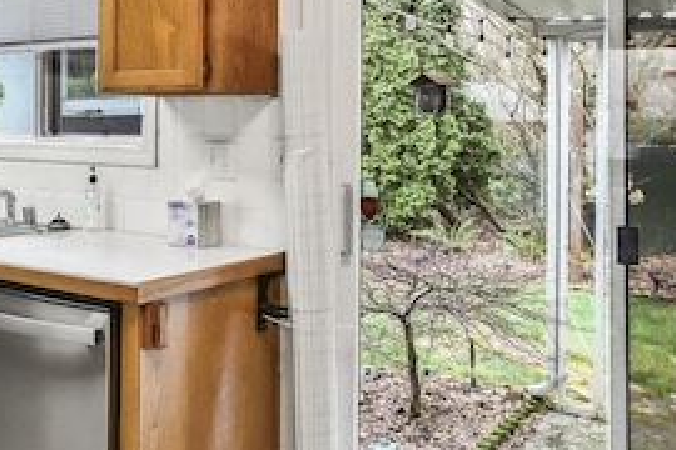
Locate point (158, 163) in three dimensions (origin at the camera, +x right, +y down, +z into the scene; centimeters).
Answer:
(-61, -21, 279)

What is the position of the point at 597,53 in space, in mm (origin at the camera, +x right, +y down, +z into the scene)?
(638, -440, 2214)

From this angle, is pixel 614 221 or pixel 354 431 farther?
pixel 354 431

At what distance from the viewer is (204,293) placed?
88.7 inches

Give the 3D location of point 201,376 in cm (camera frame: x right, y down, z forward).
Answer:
(-37, 40, 225)

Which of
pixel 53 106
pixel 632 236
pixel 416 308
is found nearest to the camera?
pixel 632 236

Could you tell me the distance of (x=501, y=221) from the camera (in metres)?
2.40

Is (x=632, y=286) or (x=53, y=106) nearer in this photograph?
(x=632, y=286)

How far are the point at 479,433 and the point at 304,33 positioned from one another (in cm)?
123

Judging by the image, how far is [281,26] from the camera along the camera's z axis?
8.32 feet

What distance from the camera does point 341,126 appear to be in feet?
8.31

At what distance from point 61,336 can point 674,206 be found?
1.50 m

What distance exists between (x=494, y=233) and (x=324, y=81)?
2.05 ft

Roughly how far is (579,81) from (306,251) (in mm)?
841

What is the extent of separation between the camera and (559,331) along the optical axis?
7.76ft

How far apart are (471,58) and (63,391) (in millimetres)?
1419

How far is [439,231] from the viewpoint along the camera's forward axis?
99.1 inches

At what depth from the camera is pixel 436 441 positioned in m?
2.64

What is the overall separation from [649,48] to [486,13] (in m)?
0.42

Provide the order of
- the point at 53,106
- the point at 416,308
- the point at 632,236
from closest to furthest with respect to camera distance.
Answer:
the point at 632,236, the point at 416,308, the point at 53,106

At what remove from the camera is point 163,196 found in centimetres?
280

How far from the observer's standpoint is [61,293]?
6.91 feet

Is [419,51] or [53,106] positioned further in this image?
[53,106]
